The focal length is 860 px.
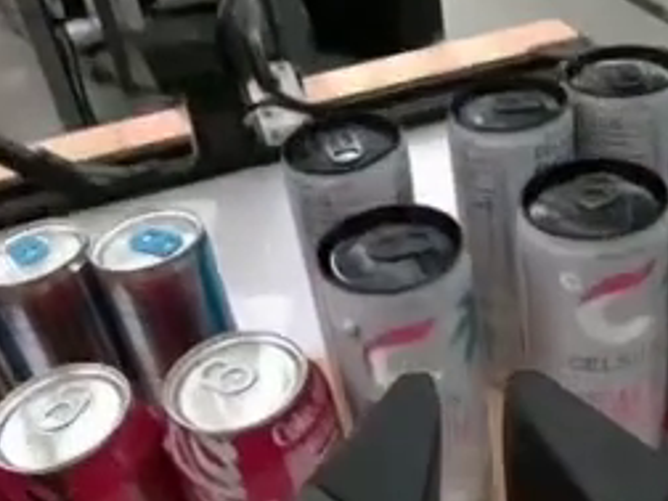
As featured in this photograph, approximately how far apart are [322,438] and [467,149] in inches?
5.66

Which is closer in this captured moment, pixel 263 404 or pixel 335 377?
pixel 263 404

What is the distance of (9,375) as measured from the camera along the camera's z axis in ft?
1.351

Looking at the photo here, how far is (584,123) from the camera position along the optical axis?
15.17 inches

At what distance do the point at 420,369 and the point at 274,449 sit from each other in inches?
2.31

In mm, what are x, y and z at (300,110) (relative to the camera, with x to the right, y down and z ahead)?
(-30, -135, 841)

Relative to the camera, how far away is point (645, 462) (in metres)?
0.078

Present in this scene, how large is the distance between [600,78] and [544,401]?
32.4 cm

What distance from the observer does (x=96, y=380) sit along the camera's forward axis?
1.079 feet

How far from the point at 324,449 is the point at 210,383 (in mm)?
48

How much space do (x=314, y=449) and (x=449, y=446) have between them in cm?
5.8

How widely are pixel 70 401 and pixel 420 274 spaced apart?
13.8 centimetres

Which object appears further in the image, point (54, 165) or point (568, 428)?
point (54, 165)

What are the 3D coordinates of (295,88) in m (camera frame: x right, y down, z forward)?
(-0.037, -0.165, 0.890)

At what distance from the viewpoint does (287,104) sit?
836mm

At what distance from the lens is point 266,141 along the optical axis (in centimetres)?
80.0

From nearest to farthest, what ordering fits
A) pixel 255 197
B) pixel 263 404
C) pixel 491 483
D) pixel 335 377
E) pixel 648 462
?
pixel 648 462, pixel 263 404, pixel 335 377, pixel 491 483, pixel 255 197

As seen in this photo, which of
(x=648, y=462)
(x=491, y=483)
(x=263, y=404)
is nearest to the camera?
(x=648, y=462)

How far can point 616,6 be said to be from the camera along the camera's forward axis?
114.84 inches

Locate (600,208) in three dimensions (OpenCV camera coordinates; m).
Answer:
(0.096, -0.015, 0.304)

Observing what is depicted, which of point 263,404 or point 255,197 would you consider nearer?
point 263,404

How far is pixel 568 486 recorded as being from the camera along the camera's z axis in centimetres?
7.7

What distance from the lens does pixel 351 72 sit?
36.29 inches
